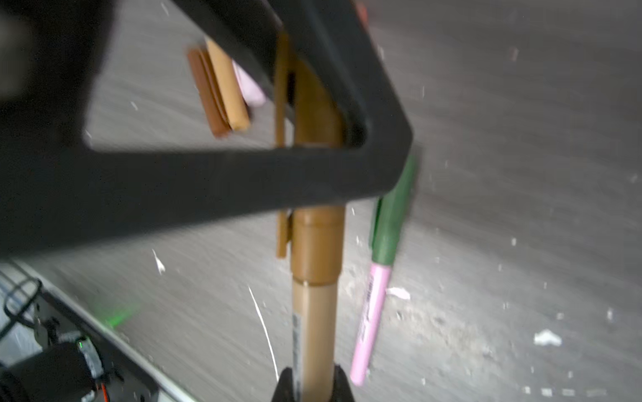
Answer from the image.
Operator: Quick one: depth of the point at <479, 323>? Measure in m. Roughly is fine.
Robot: Around 0.15 m.
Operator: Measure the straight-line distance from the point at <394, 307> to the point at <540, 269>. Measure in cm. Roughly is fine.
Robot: Just about 8 cm.
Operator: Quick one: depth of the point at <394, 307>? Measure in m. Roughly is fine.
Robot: Looks like 0.17 m.
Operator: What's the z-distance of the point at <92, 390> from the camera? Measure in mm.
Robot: The depth is 271 mm.
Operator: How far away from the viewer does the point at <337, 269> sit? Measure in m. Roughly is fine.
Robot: 0.06 m or so.
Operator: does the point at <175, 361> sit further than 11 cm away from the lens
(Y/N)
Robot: Y
